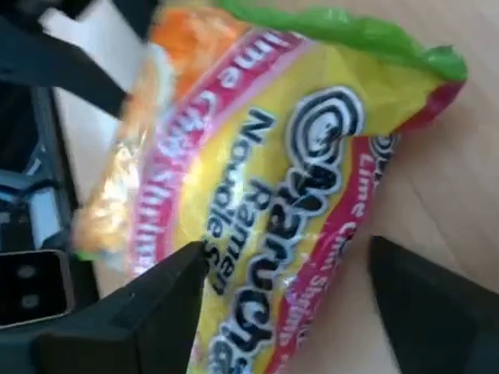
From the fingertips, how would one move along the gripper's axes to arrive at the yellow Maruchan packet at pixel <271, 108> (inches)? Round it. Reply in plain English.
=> 0 inches to the left, 2 inches up and 0 inches back, gripper frame.
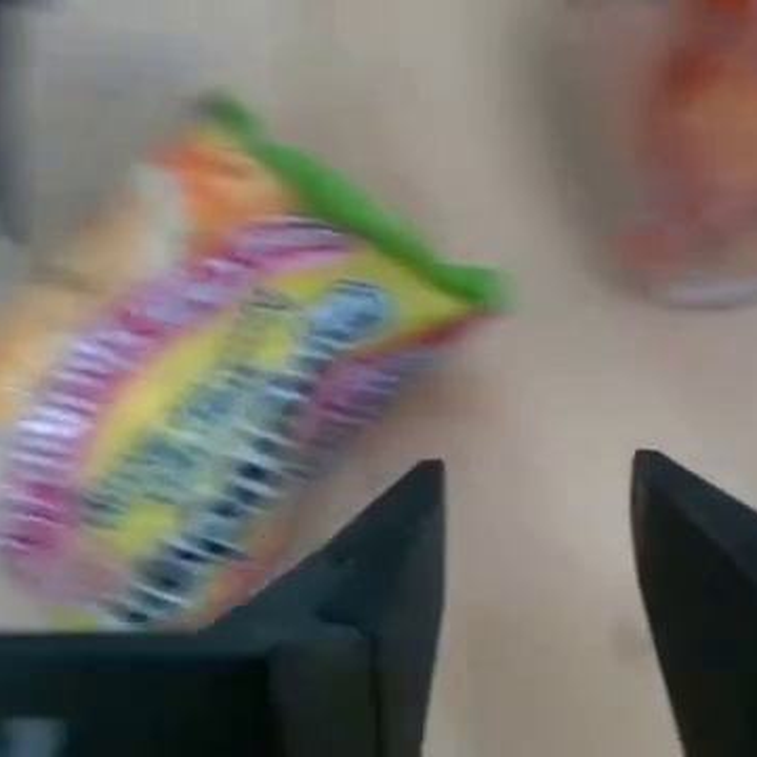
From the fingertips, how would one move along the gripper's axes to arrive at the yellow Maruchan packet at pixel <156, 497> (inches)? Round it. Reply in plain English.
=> 3 inches to the left, 1 inch down and 2 inches forward, gripper frame.
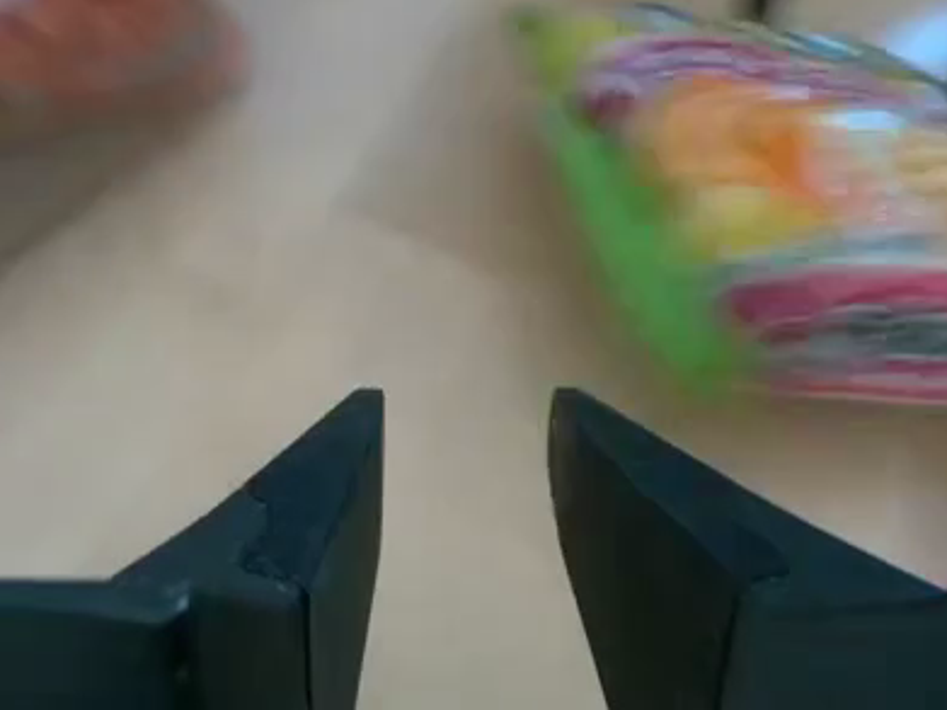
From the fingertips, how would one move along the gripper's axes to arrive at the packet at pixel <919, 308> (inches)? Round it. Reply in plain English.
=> 3 inches to the right, 0 inches up and 1 inch forward, gripper frame.
